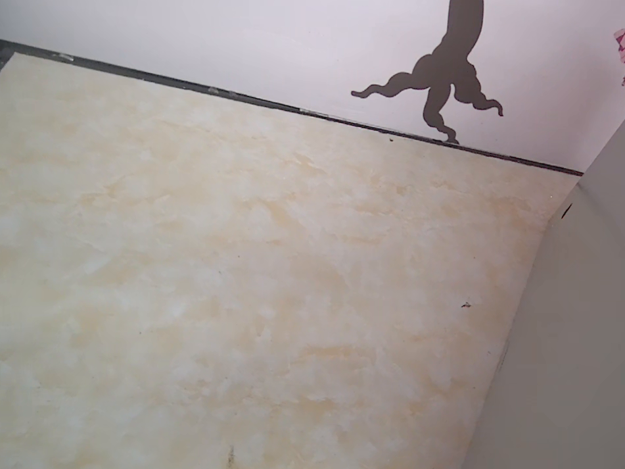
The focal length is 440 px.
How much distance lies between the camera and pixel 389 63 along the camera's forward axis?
0.661 metres

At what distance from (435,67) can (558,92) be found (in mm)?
218

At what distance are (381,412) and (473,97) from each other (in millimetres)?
509

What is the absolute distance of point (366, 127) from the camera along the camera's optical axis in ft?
2.381

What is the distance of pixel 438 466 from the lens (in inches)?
14.17

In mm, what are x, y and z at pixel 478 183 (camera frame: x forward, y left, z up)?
(643, -256, 72)

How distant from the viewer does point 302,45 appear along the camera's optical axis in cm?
64.3

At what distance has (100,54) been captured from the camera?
0.659 meters

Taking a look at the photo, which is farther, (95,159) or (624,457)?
(95,159)

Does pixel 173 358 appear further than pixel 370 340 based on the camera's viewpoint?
No

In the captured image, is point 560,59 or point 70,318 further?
point 560,59

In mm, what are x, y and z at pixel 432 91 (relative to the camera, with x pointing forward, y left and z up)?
(687, -192, 207)

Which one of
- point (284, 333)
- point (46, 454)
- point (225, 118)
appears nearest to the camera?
point (46, 454)

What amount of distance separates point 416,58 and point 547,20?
194 millimetres

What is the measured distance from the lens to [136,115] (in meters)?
0.589

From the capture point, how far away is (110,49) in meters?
0.656

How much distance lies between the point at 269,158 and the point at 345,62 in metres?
0.187

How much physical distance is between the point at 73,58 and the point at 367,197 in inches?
16.23

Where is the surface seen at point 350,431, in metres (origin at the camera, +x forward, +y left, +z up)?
(0.371, -0.035, -0.160)

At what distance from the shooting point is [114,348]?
0.394m

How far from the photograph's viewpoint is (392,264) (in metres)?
0.507

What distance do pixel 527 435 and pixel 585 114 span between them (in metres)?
0.642

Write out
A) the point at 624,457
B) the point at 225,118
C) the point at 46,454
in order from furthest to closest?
the point at 225,118 > the point at 46,454 > the point at 624,457
